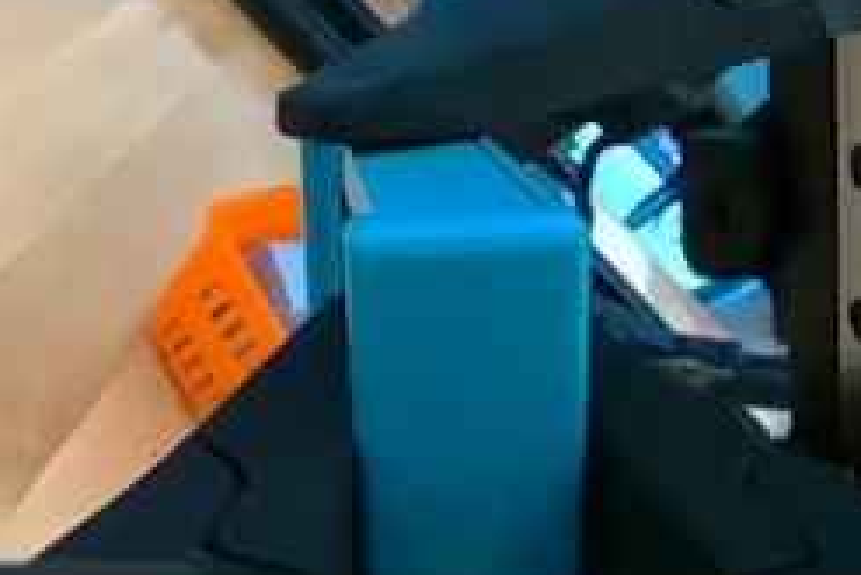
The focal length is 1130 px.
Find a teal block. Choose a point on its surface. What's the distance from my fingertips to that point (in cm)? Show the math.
Where the fingertips would meet: at (439, 344), depth ~ 11.0 cm
Teal block: at (454, 423), depth ~ 7.9 cm
Ahead = object depth - fingertip depth = 7.9 - 11.0 = -3.1 cm
Right of the fingertips ~ -0.2 cm
Down from the fingertips ~ 0.0 cm
Distance = sqrt(ahead**2 + right**2 + down**2) = sqrt((-3.1)**2 + (-0.2)**2 + 0.0**2) = 3.1 cm
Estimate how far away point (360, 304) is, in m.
0.078
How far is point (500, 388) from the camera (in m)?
0.079
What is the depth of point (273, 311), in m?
0.341
